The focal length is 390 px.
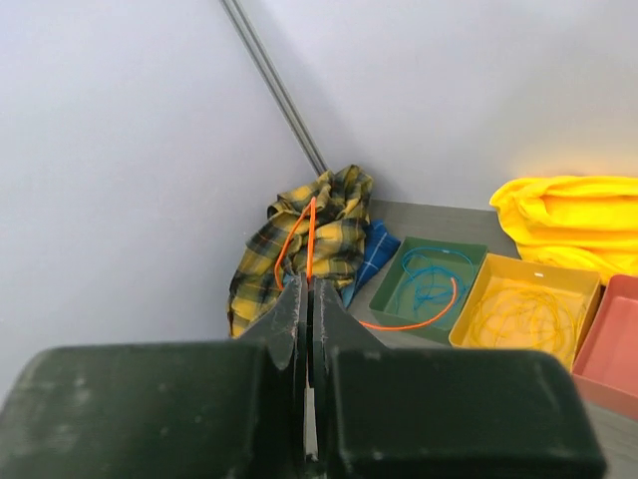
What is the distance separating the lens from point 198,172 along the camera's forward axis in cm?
87.9

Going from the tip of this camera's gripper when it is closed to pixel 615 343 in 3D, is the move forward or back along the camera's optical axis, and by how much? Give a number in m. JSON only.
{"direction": "forward", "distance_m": 0.442}

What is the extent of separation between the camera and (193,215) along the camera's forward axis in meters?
0.89

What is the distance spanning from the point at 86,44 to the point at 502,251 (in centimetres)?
88.4

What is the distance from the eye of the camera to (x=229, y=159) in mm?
931

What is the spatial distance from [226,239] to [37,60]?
49.7 centimetres

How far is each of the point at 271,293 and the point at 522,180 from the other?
57.7 cm

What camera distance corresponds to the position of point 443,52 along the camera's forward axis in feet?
2.24

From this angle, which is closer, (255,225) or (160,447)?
(160,447)

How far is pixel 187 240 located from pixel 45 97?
37.6 centimetres

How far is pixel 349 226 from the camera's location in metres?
0.89

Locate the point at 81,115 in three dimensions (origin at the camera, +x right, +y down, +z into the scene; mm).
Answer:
(-431, -223, 696)

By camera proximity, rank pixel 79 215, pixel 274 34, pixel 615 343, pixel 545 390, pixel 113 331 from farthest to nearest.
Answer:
pixel 274 34 → pixel 113 331 → pixel 79 215 → pixel 615 343 → pixel 545 390

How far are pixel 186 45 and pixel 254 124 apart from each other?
0.23 metres

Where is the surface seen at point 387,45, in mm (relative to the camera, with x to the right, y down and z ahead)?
(126, -365, 733)

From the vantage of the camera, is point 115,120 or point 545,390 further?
point 115,120

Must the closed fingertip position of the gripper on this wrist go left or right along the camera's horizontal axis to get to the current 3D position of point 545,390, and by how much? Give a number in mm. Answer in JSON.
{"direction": "right", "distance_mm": 21}

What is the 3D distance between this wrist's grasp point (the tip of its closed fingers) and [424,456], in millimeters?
117

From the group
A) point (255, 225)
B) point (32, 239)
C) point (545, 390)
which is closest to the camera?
point (545, 390)

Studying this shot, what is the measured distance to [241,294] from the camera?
2.903ft

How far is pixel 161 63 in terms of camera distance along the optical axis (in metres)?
0.78

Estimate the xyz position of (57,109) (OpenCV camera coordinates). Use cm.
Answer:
(-45.6, -22.5, 66.9)

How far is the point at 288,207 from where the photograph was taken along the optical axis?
39.59 inches

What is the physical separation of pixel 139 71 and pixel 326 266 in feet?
1.78

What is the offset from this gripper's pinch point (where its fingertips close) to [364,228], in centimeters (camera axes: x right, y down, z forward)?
(10.8, -4.4, 79.2)

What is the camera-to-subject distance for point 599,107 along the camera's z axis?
603 millimetres

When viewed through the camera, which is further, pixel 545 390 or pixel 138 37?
pixel 138 37
